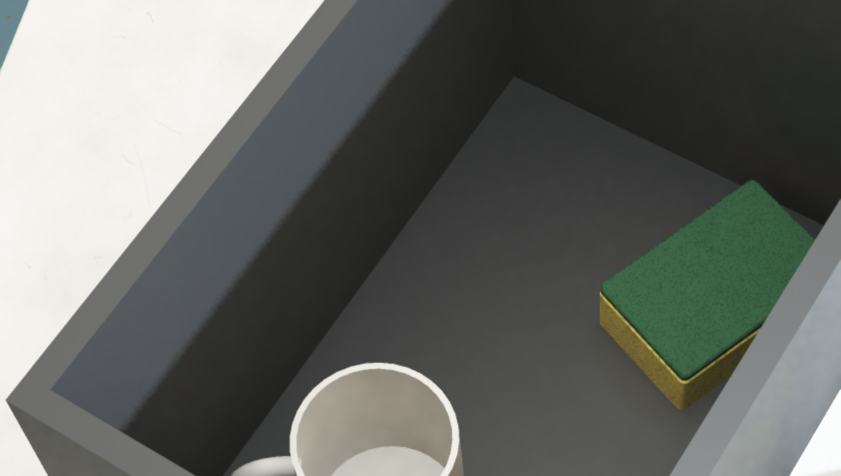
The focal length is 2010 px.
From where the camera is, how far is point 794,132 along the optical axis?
3.375 feet

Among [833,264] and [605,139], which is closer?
[833,264]

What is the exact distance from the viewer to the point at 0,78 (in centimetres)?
117.2

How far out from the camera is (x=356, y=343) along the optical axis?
1066 mm

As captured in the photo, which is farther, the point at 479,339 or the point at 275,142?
the point at 479,339

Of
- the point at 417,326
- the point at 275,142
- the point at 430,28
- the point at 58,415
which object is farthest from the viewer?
the point at 417,326

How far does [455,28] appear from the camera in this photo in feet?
3.384

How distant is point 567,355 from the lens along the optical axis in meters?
1.054

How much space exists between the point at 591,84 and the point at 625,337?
0.152 meters

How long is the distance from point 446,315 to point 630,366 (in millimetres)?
101

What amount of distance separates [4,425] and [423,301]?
0.758 ft

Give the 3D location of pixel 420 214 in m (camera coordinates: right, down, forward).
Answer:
(0.000, -0.013, 1.103)

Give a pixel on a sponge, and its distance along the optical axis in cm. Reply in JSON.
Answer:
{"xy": [704, 293], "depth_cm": 102.1}

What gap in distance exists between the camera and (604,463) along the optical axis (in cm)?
102.2

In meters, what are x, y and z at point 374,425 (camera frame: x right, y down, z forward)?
(-0.023, 0.094, 1.007)

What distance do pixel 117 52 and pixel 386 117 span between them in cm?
24.0

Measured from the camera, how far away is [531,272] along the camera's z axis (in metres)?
1.081

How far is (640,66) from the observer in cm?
106.3
